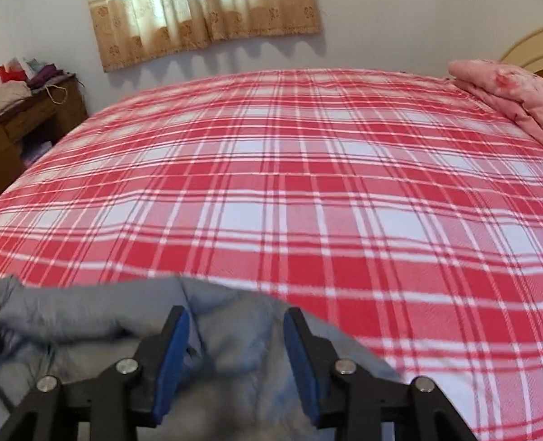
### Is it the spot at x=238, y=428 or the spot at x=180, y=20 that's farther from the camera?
the spot at x=180, y=20

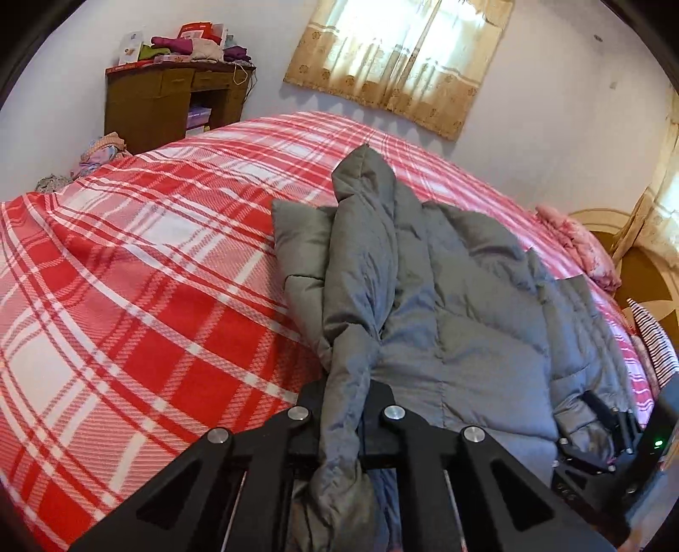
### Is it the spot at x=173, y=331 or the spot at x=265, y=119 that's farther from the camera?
the spot at x=265, y=119

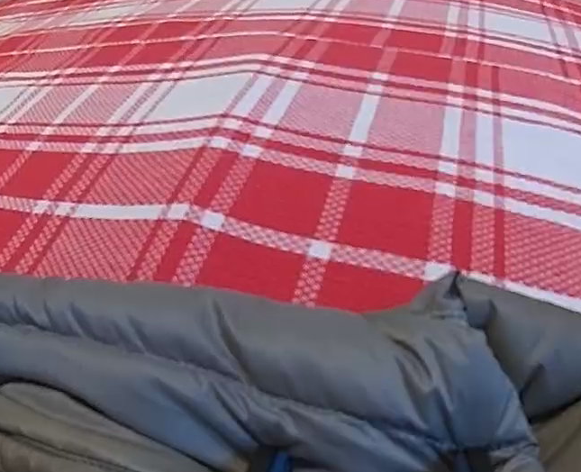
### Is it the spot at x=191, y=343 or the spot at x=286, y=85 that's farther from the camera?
the spot at x=286, y=85

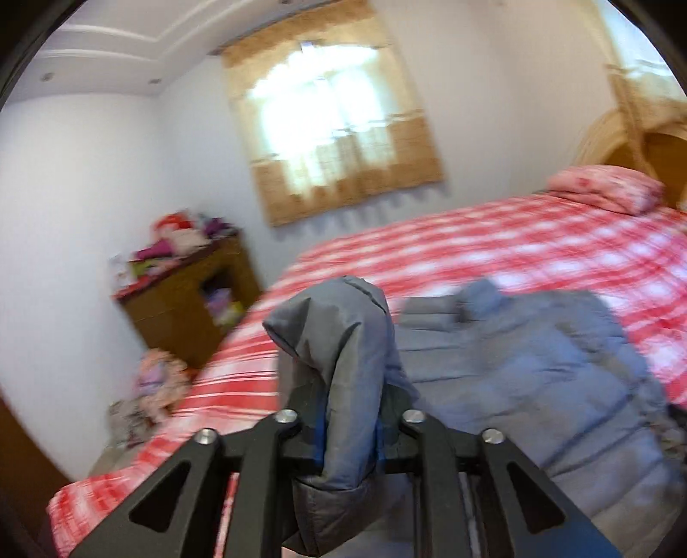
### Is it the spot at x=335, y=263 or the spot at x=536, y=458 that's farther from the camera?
the spot at x=335, y=263

